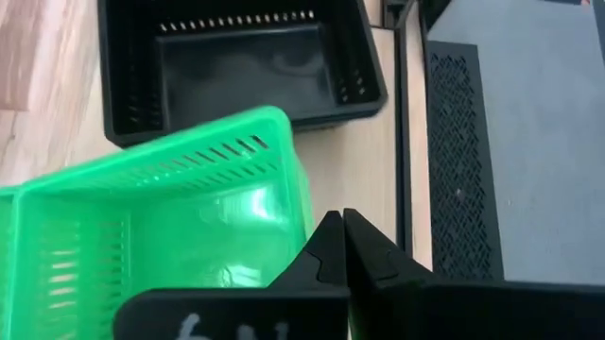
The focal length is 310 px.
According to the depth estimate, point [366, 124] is 9.9 inches from the camera.
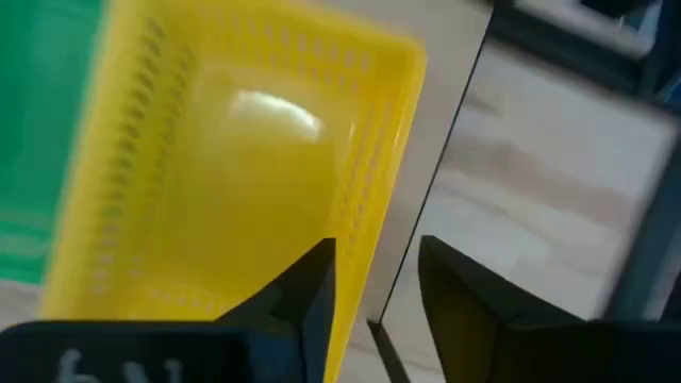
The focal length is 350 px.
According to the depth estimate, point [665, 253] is 10.6 inches from the camera.
